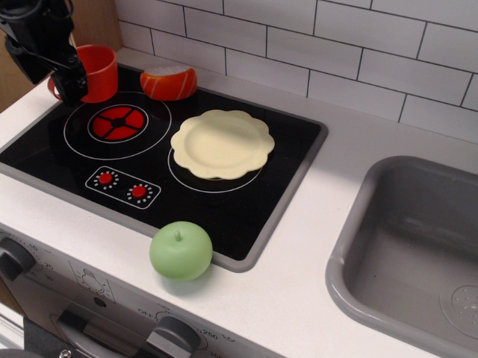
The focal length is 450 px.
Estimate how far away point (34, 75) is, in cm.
47.1
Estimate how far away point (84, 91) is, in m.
0.46
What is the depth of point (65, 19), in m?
0.41
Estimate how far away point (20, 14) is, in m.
0.37
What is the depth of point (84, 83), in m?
0.43
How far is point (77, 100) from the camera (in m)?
0.46
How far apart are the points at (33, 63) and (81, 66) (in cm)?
7.2
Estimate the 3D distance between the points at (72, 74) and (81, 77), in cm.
0.9
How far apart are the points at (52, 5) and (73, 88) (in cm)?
7.5
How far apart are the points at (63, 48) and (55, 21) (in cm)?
2.4
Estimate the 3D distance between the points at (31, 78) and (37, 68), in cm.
1.2
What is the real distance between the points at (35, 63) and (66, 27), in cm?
6.8
